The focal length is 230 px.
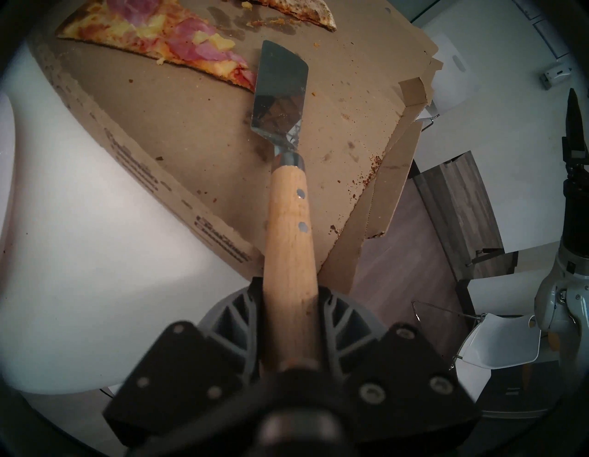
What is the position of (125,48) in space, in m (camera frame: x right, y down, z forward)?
(-0.134, -0.142, 0.138)

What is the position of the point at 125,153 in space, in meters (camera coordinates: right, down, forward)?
(-0.084, -0.037, 0.101)

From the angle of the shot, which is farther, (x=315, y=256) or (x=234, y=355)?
(x=315, y=256)

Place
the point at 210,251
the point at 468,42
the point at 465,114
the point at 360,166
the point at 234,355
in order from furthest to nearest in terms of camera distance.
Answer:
1. the point at 465,114
2. the point at 468,42
3. the point at 360,166
4. the point at 210,251
5. the point at 234,355

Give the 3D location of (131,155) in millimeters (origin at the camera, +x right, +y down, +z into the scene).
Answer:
(-77, -34, 98)

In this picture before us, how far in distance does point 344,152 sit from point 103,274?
239mm

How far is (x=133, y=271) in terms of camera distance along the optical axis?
0.122 m

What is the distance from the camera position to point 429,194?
6.378 feet

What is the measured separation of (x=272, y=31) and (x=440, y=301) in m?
2.027

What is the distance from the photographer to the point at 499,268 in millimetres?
2612

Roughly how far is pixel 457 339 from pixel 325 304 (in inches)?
91.17

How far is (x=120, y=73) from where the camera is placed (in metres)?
0.137

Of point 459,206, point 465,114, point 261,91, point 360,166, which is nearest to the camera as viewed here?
point 261,91

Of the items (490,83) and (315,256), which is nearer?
(315,256)

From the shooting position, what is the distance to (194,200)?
0.104 meters

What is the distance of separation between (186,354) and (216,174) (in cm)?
12.7

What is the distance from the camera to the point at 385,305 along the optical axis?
131.1cm

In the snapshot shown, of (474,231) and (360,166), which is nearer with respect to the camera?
(360,166)

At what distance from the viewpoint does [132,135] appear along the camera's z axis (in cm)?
13.5

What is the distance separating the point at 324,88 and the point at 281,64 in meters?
0.075

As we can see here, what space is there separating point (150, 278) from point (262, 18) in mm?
315

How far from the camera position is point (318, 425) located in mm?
43

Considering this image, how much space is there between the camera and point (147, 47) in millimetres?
144
